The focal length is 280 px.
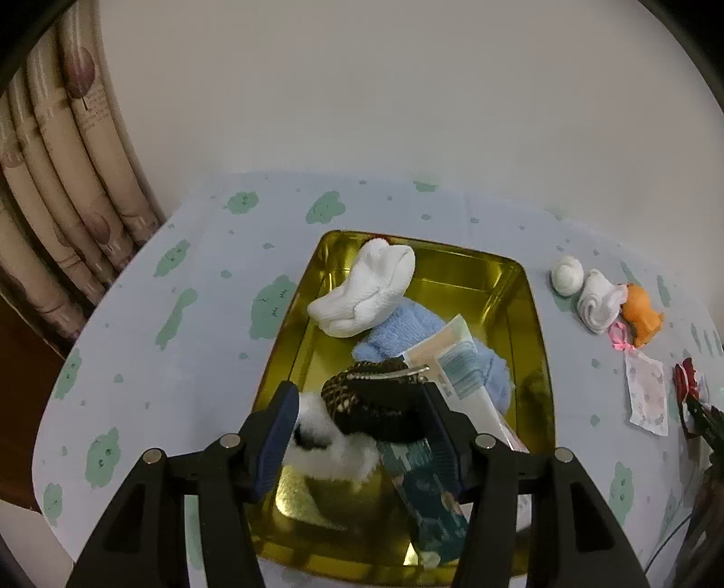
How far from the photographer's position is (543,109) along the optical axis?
0.22m

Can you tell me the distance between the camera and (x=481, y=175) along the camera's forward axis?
1.076 ft

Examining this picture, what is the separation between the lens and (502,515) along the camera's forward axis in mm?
45

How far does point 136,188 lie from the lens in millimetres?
439

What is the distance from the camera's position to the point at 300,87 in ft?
0.92

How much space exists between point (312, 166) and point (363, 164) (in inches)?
3.14

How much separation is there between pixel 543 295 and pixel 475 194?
18.4 cm

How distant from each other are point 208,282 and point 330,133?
0.26 m

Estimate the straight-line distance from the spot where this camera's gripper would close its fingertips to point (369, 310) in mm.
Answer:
49

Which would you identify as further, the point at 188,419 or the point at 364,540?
the point at 188,419

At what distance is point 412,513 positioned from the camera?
0.12 metres

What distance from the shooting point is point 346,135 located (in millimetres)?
331

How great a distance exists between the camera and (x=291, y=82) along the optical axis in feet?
0.90

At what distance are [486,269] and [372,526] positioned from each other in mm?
220

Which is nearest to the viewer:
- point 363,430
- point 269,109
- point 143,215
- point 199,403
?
point 363,430

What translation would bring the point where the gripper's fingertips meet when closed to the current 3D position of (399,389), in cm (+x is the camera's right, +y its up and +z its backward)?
(2.1, -0.3, -0.2)

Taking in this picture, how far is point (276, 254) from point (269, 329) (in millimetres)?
93

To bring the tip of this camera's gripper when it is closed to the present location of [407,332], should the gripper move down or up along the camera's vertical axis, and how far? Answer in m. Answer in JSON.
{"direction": "up", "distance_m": 0.021}

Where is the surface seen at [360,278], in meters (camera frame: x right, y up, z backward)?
(0.002, 0.020, -0.168)

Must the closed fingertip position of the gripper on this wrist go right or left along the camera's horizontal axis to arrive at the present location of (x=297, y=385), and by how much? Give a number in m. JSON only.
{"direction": "left", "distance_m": 0.043}

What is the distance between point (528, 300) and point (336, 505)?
204mm

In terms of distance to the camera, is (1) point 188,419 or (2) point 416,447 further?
(1) point 188,419

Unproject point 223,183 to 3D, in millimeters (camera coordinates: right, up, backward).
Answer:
(-223, 213, -389)

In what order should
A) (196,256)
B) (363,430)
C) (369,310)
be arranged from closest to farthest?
1. (363,430)
2. (369,310)
3. (196,256)

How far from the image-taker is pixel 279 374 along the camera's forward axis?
6.54 inches

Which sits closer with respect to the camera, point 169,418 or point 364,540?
point 364,540

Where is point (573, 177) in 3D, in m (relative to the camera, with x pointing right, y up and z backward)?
(0.308, 0.191, -0.272)
